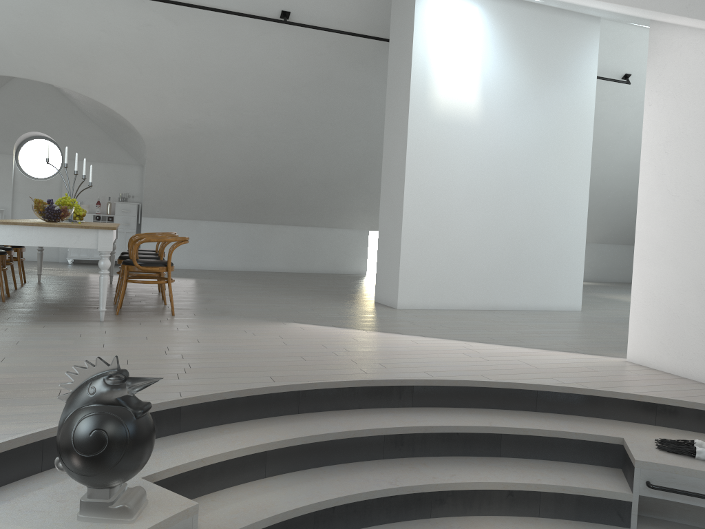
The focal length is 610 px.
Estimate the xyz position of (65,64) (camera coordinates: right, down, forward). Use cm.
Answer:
(-377, -239, 802)

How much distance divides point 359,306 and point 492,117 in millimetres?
2806

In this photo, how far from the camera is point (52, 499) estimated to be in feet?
7.41

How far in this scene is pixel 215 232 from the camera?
1137cm

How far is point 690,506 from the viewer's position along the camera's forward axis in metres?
3.11

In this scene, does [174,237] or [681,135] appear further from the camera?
[174,237]

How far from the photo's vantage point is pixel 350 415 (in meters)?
3.50

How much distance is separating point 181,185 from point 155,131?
1.33 meters

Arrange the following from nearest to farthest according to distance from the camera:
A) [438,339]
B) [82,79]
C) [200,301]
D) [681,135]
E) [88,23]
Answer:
[681,135] < [438,339] < [200,301] < [88,23] < [82,79]

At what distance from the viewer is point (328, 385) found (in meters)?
3.54

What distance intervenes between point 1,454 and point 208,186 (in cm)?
845

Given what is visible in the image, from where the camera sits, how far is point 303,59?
28.1 feet

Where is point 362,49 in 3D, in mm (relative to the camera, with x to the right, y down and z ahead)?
(140, -2769, 8586)

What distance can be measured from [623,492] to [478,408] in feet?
3.13

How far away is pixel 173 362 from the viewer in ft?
12.4

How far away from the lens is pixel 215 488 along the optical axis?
2.79 metres

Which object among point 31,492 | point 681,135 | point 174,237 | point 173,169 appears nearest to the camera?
point 31,492

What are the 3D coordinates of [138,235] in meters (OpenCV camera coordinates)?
(-2.56, -0.13, 7.31)

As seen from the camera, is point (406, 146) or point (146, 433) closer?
point (146, 433)

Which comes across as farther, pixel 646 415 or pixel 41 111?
pixel 41 111

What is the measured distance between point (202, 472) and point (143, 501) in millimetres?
519

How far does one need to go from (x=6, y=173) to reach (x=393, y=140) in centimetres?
740

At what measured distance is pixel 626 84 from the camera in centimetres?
1006
